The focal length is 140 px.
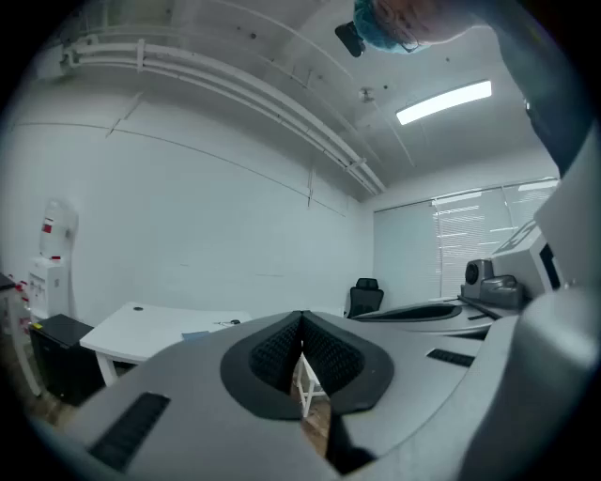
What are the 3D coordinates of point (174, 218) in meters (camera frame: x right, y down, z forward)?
(-1.082, -0.196, 0.980)

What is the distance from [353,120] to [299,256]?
249.4 centimetres

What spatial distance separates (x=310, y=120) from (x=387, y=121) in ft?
3.46

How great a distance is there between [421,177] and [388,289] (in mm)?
2020

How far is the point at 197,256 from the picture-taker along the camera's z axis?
108.2 centimetres

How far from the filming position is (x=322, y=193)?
84.04 inches

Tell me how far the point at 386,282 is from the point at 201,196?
274.5cm

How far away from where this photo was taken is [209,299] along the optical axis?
1.10 metres

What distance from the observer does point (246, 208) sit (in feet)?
4.59

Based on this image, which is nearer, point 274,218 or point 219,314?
point 219,314

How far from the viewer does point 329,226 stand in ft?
7.00

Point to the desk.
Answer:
[151, 330]

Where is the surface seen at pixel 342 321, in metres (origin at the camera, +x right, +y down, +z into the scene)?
(0.030, 0.057, 0.091)

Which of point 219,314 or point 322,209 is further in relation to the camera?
point 322,209

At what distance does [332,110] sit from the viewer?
4.882ft

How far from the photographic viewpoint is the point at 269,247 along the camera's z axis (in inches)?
59.93

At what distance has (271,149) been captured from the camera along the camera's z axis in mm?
1647

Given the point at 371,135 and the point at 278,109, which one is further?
the point at 371,135
